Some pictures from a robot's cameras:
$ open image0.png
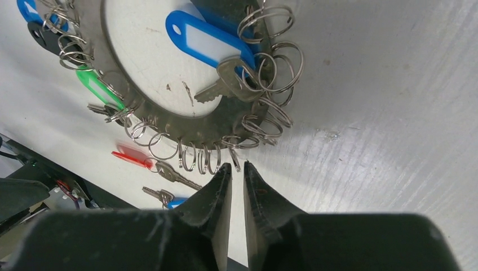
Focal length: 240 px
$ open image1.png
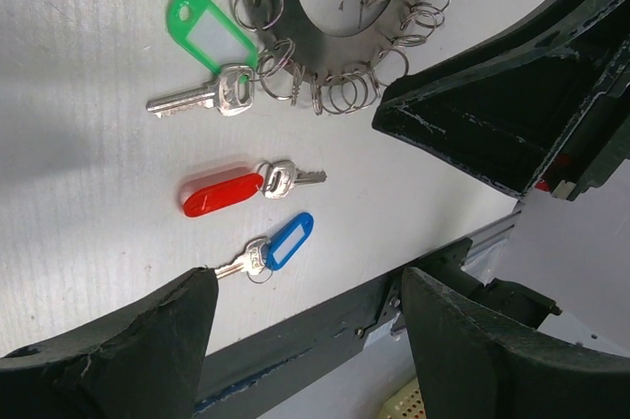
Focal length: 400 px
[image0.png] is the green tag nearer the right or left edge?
left
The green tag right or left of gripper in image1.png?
left
